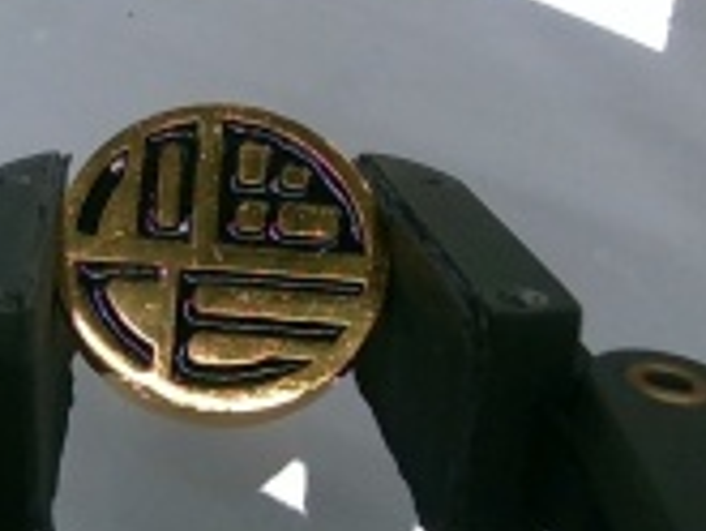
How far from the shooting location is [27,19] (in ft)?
0.536

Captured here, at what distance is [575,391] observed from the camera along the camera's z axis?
0.260 ft

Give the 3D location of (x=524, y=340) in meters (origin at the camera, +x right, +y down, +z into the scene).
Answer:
(0.013, 0.006, 0.077)

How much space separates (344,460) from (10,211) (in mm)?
79

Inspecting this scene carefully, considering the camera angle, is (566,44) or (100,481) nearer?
(100,481)

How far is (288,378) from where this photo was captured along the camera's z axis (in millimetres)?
89

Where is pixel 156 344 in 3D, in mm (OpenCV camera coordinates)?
(-19, 8, 87)

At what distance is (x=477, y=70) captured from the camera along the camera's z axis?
175 mm

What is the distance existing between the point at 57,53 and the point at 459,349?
0.112 meters

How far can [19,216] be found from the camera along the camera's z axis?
85 millimetres

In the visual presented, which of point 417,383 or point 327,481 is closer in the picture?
point 417,383

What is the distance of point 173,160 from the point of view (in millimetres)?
93

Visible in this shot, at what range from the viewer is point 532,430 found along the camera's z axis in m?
0.080

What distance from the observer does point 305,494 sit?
147 millimetres

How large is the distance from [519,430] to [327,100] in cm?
9.9

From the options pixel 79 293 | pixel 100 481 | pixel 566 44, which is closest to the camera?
pixel 79 293

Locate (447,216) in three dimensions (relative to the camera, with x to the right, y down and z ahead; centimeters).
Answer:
(0.8, -0.5, 9.2)

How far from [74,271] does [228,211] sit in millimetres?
16

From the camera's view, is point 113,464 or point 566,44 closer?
point 113,464

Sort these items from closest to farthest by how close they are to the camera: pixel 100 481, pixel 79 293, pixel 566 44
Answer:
pixel 79 293
pixel 100 481
pixel 566 44

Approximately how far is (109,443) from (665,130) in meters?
0.109

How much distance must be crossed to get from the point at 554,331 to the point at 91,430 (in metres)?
0.089

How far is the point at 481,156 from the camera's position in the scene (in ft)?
0.556
